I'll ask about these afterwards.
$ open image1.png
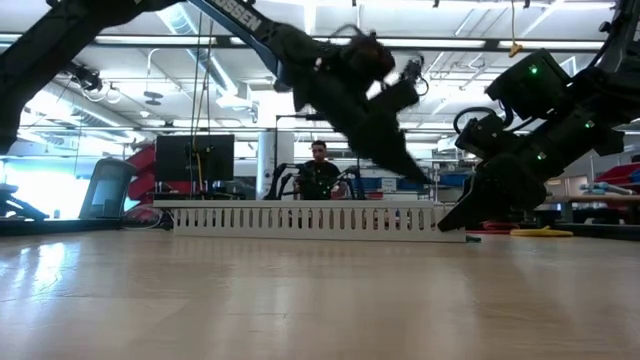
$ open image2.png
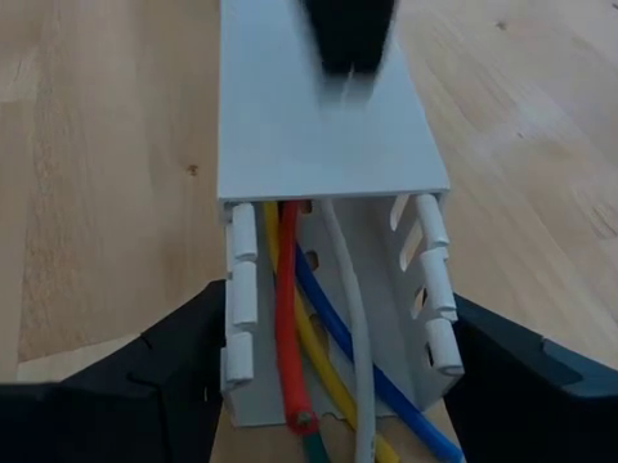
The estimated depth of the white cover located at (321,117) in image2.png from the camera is 0.099 meters.
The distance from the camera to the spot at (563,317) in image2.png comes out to 0.123 meters.
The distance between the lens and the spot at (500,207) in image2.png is 0.146 meters.
